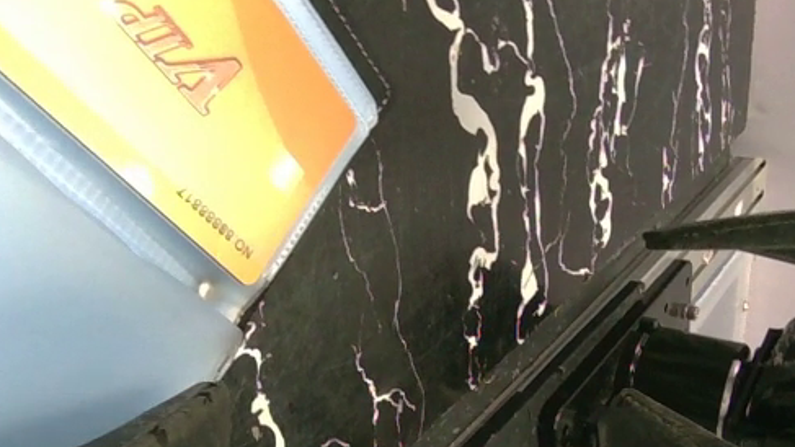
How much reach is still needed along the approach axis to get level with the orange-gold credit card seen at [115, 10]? 0.047 m ahead.
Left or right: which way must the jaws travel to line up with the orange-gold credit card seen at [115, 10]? I'd say left.
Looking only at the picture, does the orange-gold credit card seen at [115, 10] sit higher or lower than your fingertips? The orange-gold credit card seen at [115, 10] is higher in the picture.
